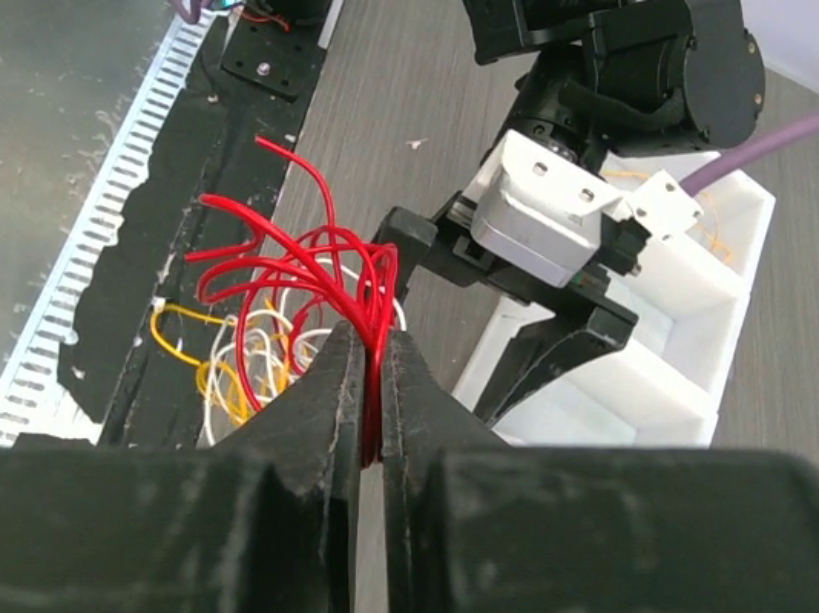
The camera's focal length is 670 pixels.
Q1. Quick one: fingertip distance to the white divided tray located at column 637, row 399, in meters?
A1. About 0.430 m.

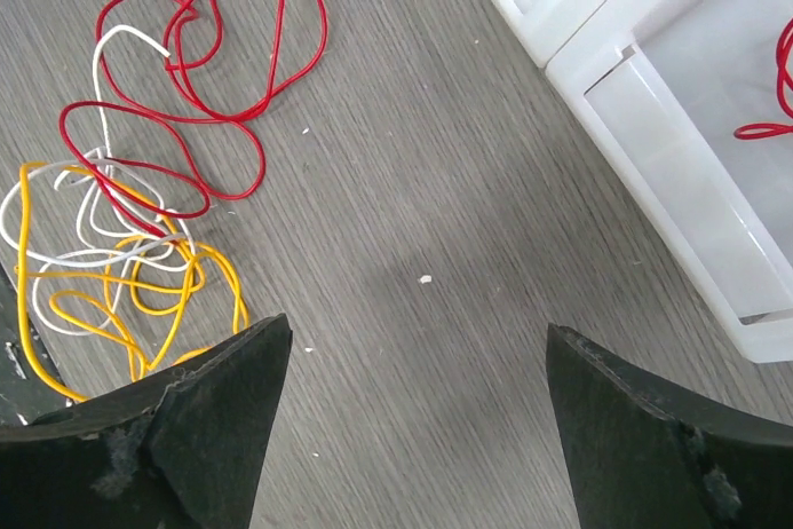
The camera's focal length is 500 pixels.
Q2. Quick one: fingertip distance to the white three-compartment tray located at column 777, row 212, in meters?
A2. About 0.142 m.

